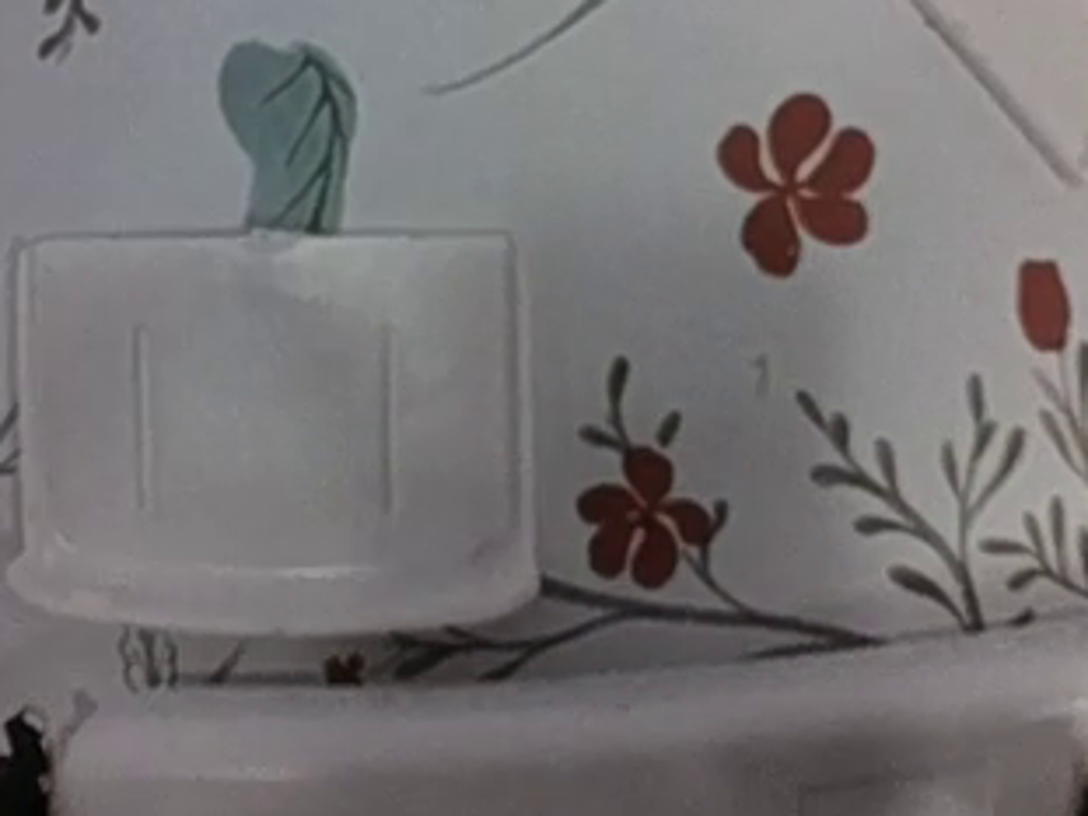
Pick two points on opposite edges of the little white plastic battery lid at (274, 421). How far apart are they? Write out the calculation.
Actual size: about 3.8 cm
Edges: (274, 236), (274, 632)
Size in the image = 632 - 236 = 396 px
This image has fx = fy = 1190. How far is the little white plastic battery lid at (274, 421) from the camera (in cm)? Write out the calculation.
Depth = focal length * actual size / size in the image = 1190 * 3.8 / 396 = 11.4 cm
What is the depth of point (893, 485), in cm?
11.3
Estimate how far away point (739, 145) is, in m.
0.115
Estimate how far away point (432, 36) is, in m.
0.113
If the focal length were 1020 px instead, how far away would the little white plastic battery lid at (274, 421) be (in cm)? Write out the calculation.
Depth = focal length * actual size / size in the image = 1020 * 3.8 / 396 = 9.8 cm
